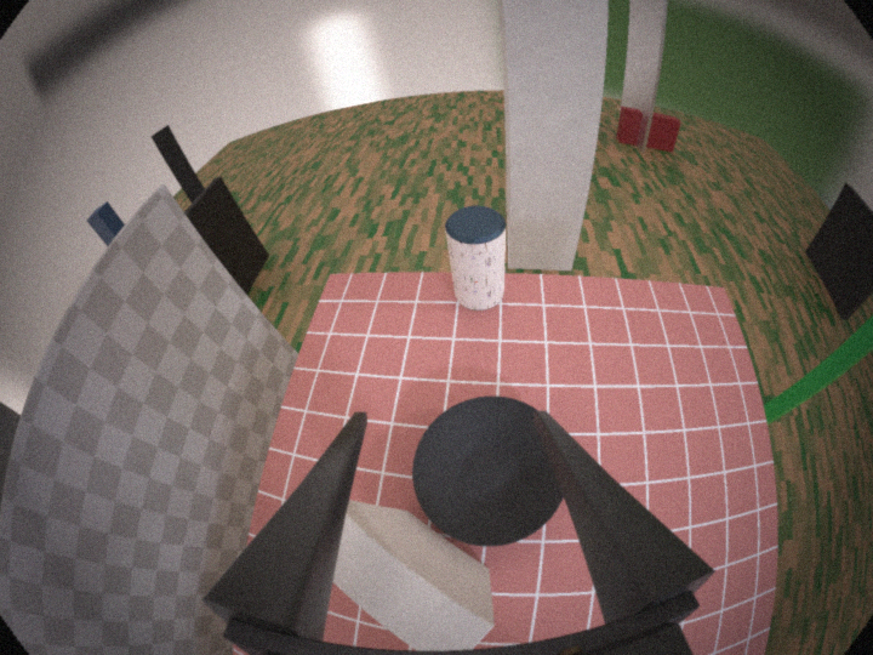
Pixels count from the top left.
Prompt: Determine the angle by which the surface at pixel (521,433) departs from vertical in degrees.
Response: 47

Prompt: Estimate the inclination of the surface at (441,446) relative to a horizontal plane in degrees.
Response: 44

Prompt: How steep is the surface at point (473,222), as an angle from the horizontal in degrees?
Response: 0

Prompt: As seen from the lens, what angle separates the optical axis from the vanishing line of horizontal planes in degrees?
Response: 55

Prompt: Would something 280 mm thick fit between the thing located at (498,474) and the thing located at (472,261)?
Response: No

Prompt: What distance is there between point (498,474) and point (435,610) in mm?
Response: 208

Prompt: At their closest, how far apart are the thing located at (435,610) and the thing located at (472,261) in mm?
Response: 253

